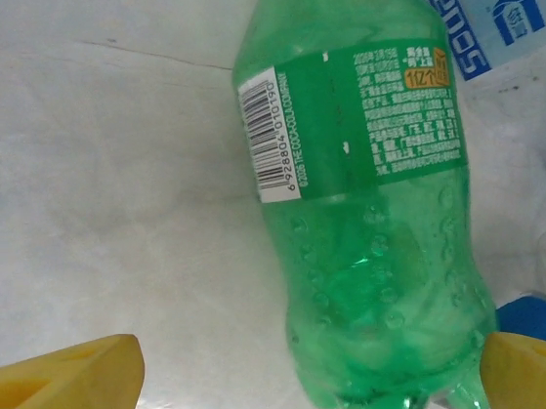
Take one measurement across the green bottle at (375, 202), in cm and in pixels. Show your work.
Real span ≈ 5.3 cm
Edges: (266, 221), (468, 187)
Apparent span = √((468 − 266)² + (221 − 187)²) = 205 px
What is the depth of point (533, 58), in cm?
11.4
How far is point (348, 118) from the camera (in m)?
0.085
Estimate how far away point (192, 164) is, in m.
0.134
